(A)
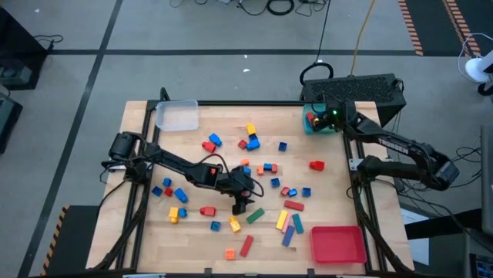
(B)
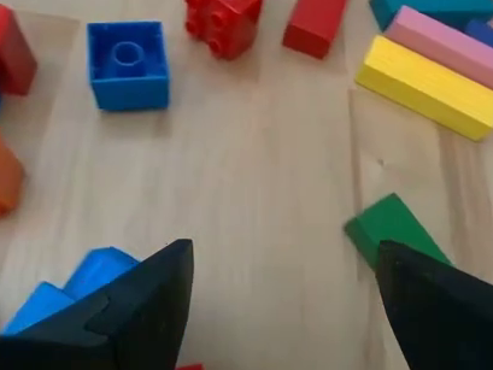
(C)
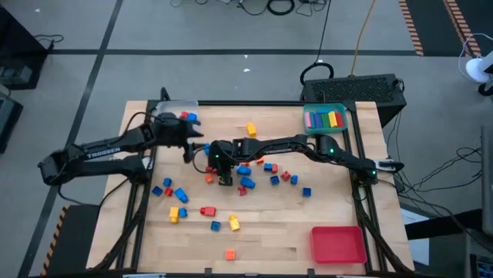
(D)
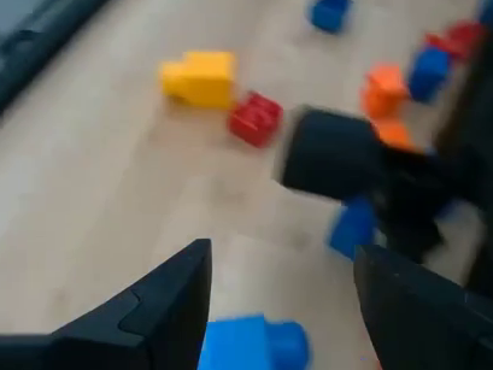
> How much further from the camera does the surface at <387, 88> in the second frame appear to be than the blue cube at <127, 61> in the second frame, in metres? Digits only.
0.028
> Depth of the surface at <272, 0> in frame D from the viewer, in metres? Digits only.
0.417
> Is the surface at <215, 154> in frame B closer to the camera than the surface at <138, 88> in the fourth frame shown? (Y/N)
Y
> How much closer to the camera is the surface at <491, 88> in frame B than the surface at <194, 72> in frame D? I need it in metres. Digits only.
0.098
